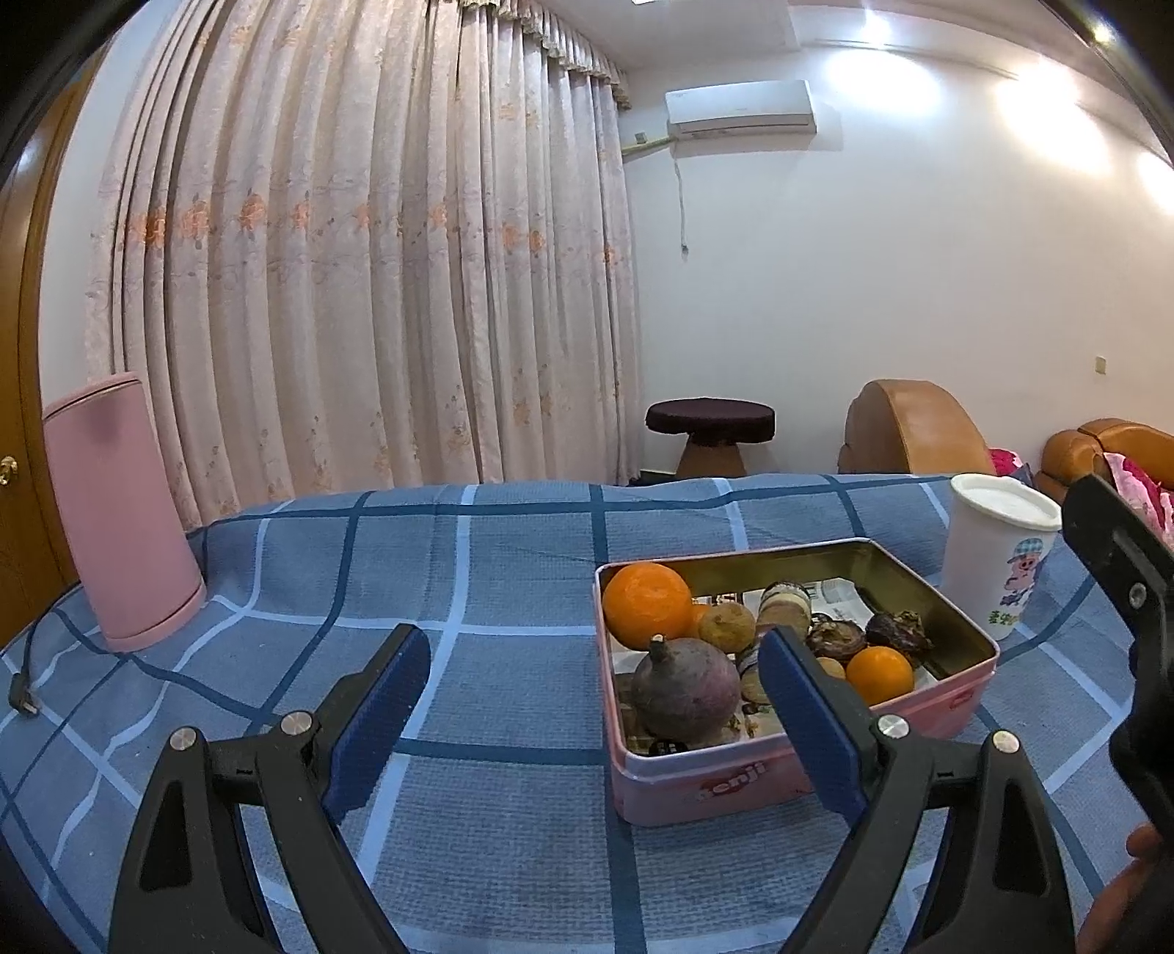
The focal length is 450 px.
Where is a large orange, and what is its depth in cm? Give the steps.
Pixel: (646, 597)
Edges: (605, 619), (688, 589)
Span in the image = √((688 - 605)² + (619 - 589)²) = 88 px
Real span ≈ 4.5 cm
Distance from the camera = focal length × real span / span in the image = 450 × 4.5 / 88 = 23.0 cm
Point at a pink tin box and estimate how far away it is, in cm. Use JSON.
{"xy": [752, 773], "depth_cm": 14.1}
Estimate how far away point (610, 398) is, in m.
2.287
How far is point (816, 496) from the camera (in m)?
0.340
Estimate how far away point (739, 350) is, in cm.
228.8
